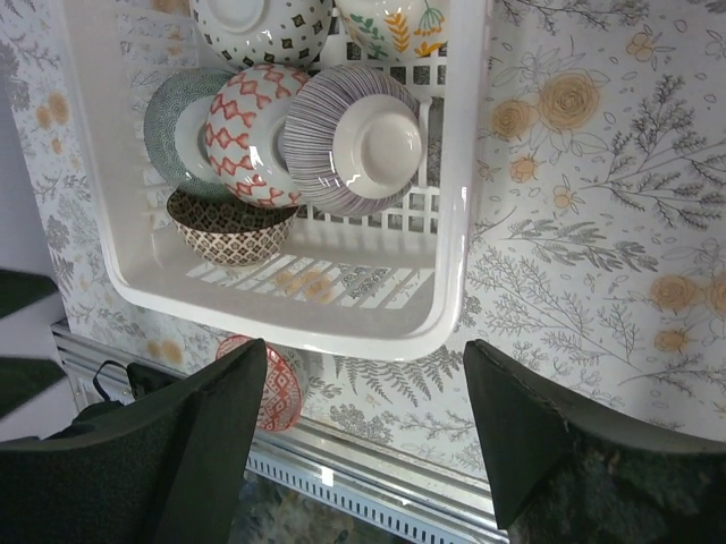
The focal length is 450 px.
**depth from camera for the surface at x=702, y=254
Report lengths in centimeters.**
about 31.2 cm

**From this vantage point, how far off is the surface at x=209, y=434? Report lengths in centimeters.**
about 9.5 cm

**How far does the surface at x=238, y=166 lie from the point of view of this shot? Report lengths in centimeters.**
about 33.2 cm

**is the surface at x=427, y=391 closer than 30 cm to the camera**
no

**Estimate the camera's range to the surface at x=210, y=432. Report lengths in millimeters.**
about 95 mm

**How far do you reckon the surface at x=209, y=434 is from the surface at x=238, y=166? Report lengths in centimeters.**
about 27.2 cm

